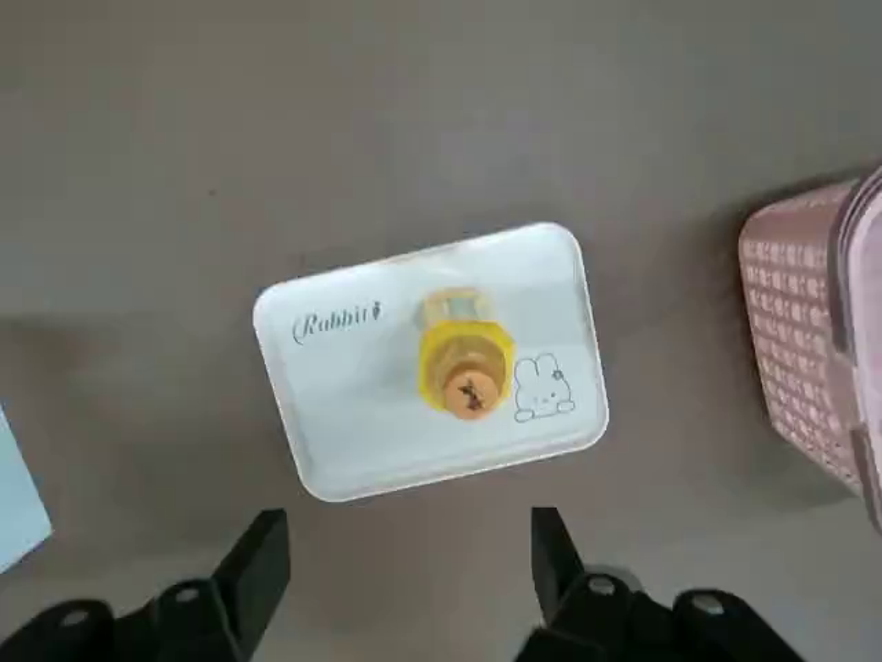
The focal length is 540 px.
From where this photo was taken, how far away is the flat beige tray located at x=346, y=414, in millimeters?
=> Depth: 515 millimeters.
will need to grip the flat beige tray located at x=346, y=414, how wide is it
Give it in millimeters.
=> Around 309 millimeters across.
